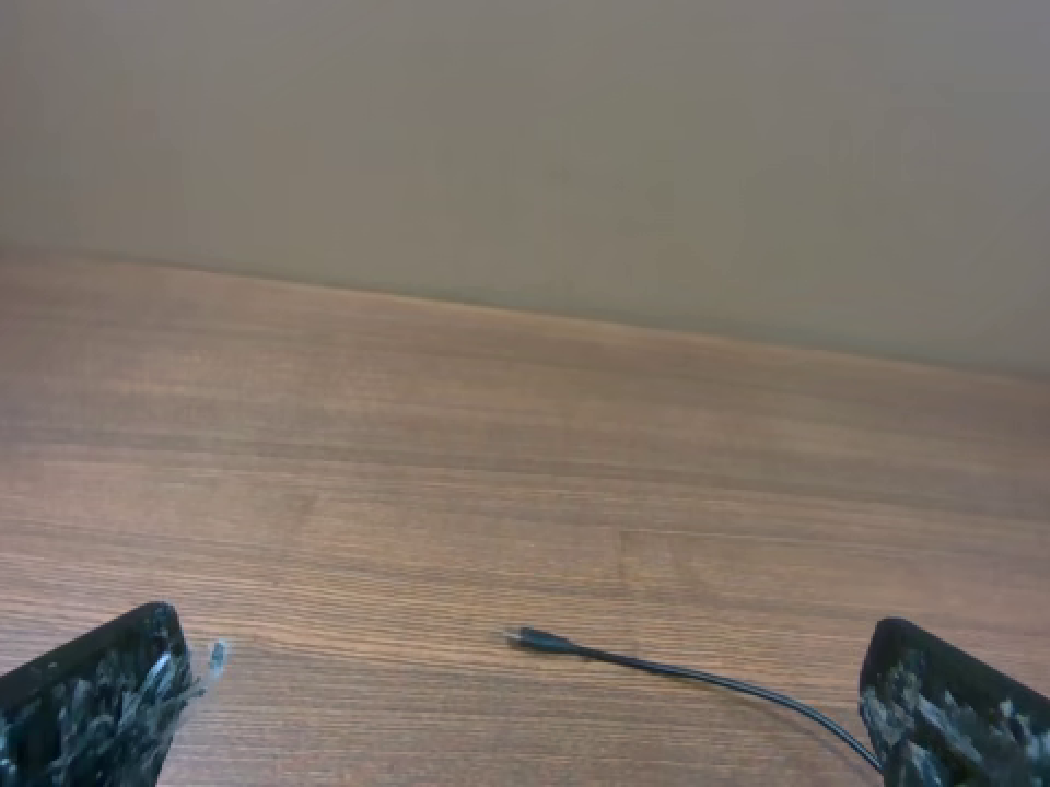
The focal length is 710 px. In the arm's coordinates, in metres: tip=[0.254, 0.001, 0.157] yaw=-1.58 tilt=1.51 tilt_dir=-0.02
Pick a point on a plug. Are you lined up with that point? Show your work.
Plug: pixel (532, 641)
Going straight down, the gripper lands: below the image
Gap right in the image ≈ 0.022 m
Gap up in the image ≈ 0.150 m
Image right, in the arm's axes = (cos(yaw), sin(yaw)) = (cos(-1.58), sin(-1.58)) = (-0.009, -1.000)
Image up, in the arm's axes = (-sin(yaw), cos(yaw)) = (1.000, -0.009)
Move = gap right * image right + gap up * image up = 0.022 * (-0.009, -1.000) + 0.150 * (1.000, -0.009) = (0.150, -0.023) m
Goal = tip + move = (0.254, 0.001) + (0.150, -0.023) = (0.404, -0.022) m
Distance to move = sqrt(0.150^2 + (-0.023)^2) = 0.152 m
Lined up (within 0.02 m)? 0.152 >= 0.02, so no
